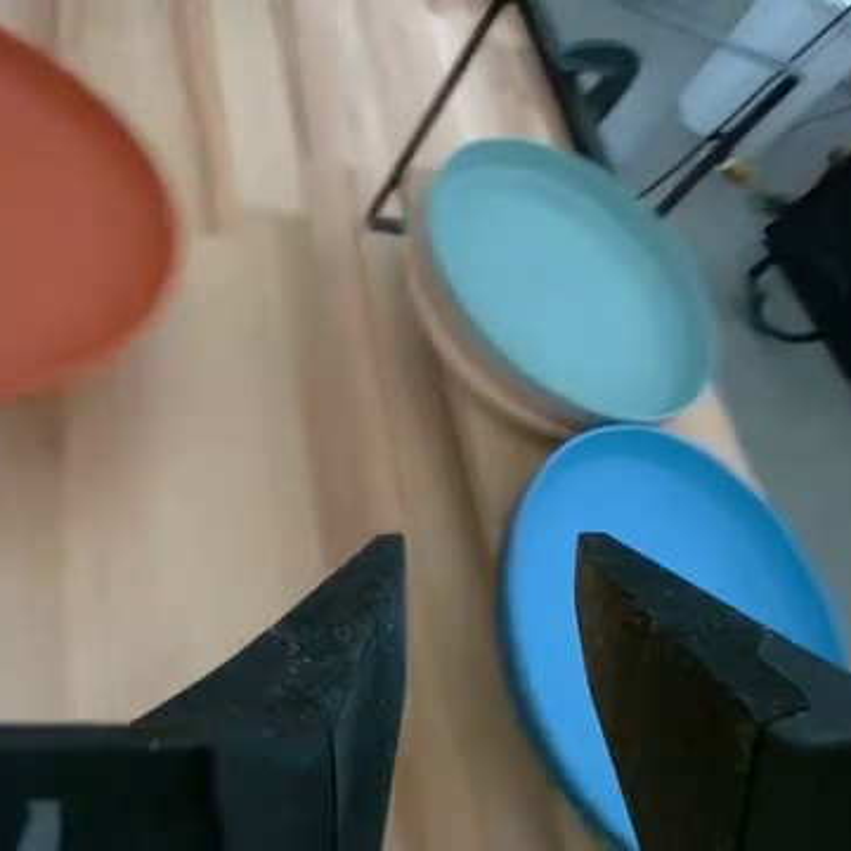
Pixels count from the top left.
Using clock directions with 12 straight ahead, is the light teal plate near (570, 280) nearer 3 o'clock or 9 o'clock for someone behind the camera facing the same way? 3 o'clock
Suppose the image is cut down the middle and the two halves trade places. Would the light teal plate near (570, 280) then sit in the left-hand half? yes
